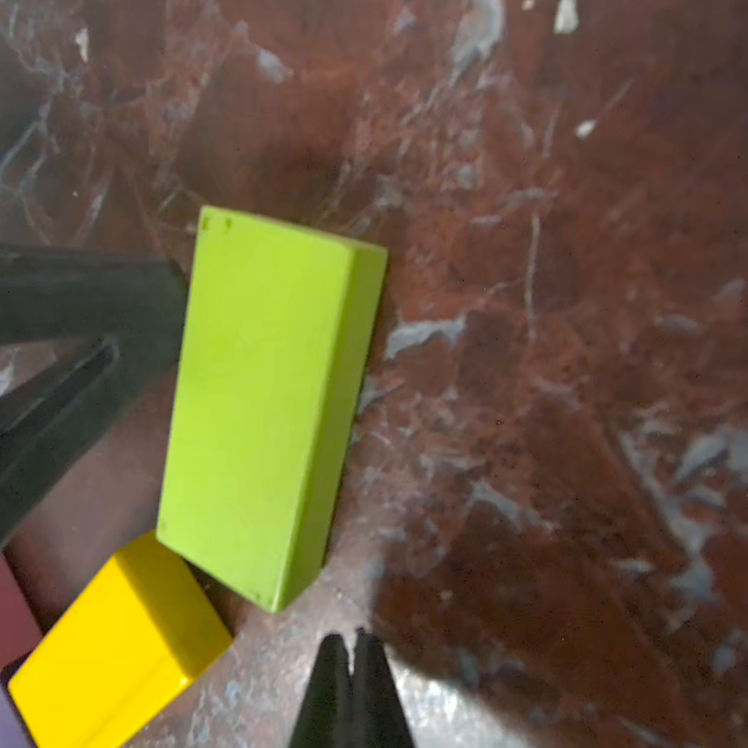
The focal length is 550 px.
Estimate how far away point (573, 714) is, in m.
0.087
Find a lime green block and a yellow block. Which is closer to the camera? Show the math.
Lime green block: at (285, 285), depth ≈ 8.7 cm
Yellow block: at (139, 636), depth ≈ 11.3 cm
Depths: 8.7 < 11.3
Answer: lime green block
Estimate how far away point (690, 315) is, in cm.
7.5
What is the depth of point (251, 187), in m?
0.106
